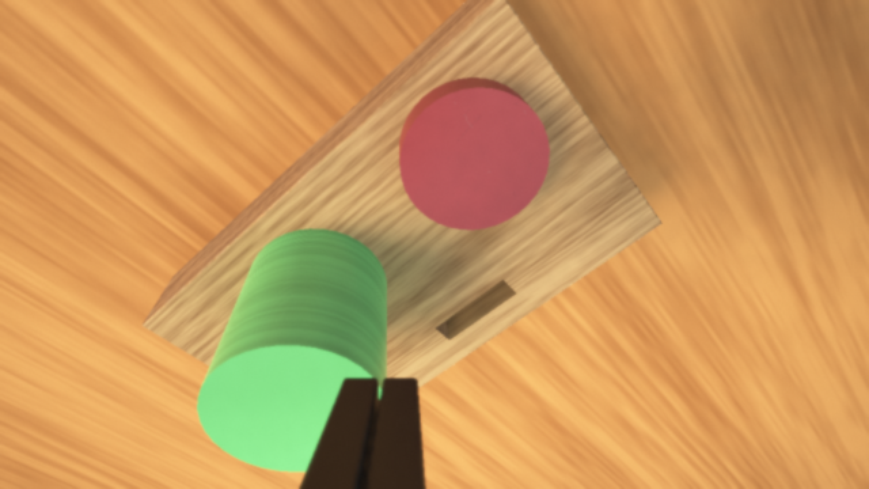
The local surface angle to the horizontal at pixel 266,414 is 0 deg.
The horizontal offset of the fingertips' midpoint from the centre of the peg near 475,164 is 1.5 inches.
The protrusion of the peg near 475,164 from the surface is 0.5 inches.
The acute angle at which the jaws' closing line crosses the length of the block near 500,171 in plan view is 41 deg.
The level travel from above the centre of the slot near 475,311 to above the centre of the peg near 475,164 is 2.5 inches.
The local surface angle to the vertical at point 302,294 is 0 deg.
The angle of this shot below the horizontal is 58 deg.
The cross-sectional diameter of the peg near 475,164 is 1.7 inches.
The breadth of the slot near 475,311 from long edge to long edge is 0.3 inches.
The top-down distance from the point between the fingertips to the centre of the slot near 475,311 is 1.9 inches.
